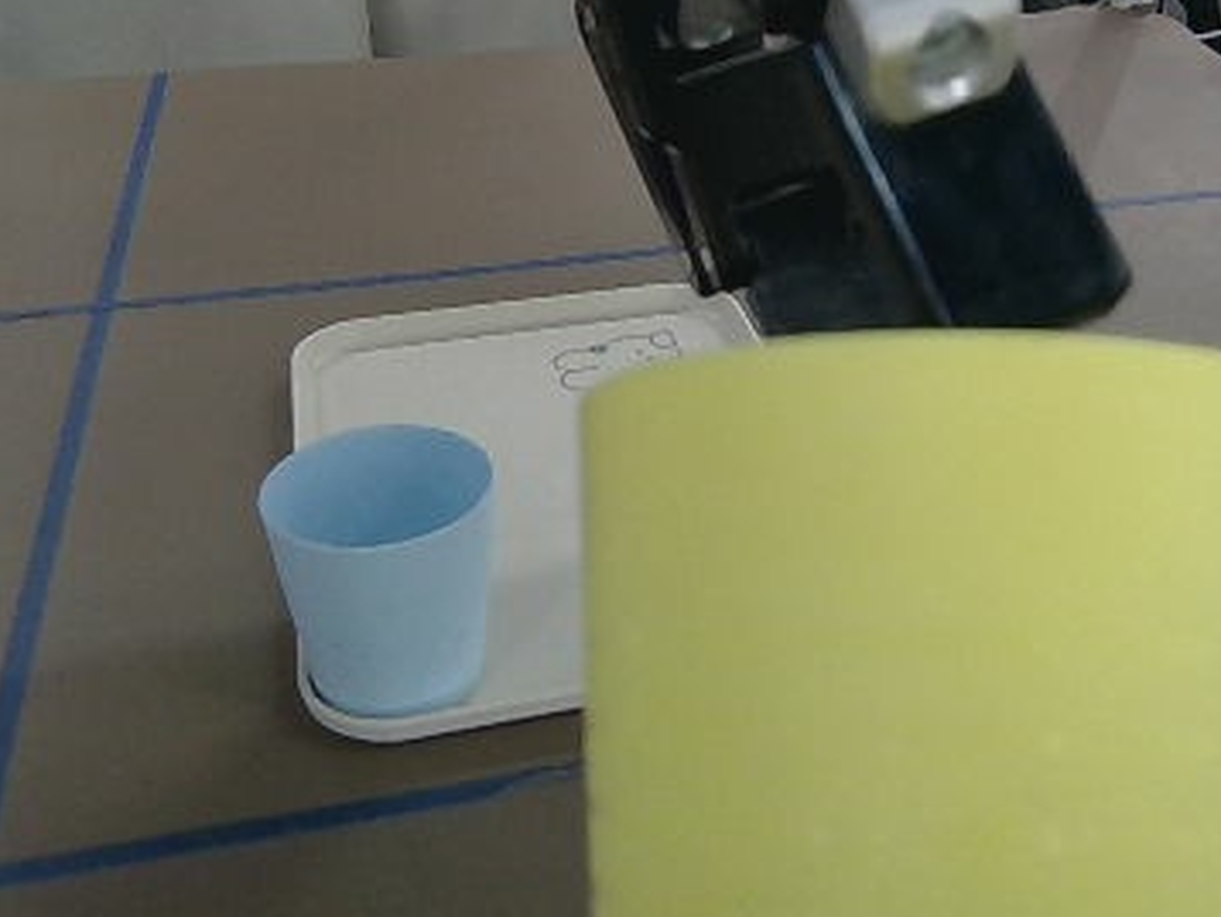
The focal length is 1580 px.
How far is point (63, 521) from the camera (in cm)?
65.4
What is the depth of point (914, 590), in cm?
10.4
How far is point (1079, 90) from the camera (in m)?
1.172
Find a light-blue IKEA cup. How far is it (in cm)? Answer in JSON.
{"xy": [353, 562], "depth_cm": 50.4}
